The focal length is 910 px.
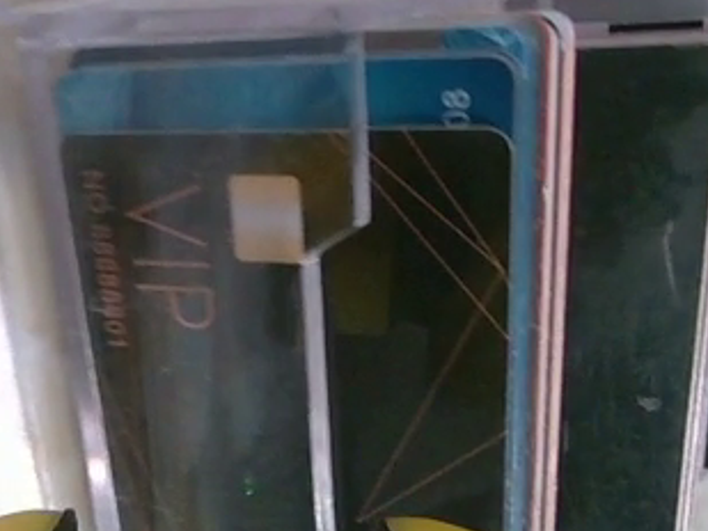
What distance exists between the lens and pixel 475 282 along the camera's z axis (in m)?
0.107

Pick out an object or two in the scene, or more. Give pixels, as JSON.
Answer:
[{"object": "clear case", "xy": [17, 268]}]

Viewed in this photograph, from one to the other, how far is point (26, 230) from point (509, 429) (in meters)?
0.068

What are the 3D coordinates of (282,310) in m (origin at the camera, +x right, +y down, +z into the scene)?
(-0.009, 0.005, 0.111)

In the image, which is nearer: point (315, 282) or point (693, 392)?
point (315, 282)

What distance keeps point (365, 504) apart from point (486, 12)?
0.208ft

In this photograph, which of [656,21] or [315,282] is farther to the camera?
[656,21]

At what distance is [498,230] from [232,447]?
0.046 meters

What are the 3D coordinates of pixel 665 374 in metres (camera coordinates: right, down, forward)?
(0.045, 0.016, 0.140)

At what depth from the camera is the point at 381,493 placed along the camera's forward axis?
11.9 cm

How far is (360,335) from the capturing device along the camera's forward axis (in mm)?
111

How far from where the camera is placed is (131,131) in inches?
4.17

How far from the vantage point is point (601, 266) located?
0.132 m

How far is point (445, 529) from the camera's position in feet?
0.289

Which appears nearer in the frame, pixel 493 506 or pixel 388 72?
pixel 388 72

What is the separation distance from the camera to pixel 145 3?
0.115 m

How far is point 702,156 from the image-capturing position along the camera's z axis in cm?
12.8

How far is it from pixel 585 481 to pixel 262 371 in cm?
5.8
